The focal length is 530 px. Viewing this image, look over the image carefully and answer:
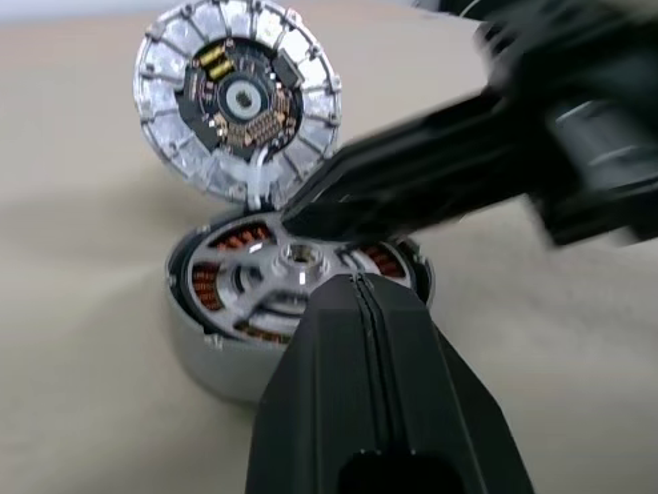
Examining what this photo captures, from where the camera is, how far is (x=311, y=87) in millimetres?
233

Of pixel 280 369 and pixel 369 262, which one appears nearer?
pixel 280 369

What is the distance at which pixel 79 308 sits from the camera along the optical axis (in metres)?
0.193

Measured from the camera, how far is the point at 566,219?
0.124m

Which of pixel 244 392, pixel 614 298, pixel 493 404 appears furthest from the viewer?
pixel 614 298

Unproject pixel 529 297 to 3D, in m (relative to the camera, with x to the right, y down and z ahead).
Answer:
(0.080, 0.020, 0.213)

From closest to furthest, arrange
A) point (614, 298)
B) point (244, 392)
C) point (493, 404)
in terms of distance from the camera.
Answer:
point (493, 404) < point (244, 392) < point (614, 298)

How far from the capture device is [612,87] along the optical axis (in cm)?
10.8

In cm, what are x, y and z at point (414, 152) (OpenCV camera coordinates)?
(2.2, -2.4, 13.5)

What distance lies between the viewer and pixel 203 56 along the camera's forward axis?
8.32 inches

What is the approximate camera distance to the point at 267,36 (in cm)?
22.5

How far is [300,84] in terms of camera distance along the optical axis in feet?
0.759

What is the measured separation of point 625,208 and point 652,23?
0.037m

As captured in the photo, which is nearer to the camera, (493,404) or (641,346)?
(493,404)

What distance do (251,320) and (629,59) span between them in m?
0.116

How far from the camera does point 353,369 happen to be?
67 mm

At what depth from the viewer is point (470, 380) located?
6.7 centimetres

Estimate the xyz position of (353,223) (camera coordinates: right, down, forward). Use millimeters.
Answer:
(7, -6, 144)

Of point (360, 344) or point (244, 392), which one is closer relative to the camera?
point (360, 344)

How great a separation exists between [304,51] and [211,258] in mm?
109

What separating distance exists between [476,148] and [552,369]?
0.310 feet

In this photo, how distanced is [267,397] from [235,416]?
10.1cm

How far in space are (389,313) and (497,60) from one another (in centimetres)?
8.0
